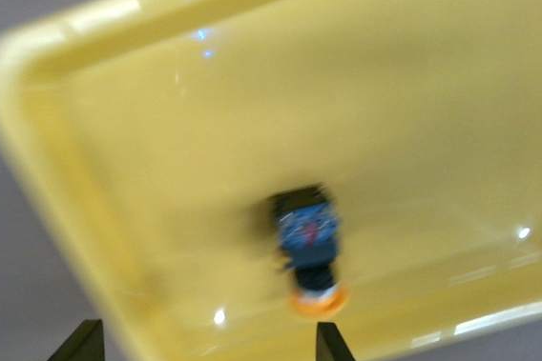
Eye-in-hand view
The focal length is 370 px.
From the wrist cam's viewpoint, getting the tool on the yellow tray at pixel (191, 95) means going up.
The left-right offset of the yellow tray with respect to the end effector is 1.6cm left.
The yellow tray lies ahead of the gripper tips, along the gripper axis, by 5.8cm.
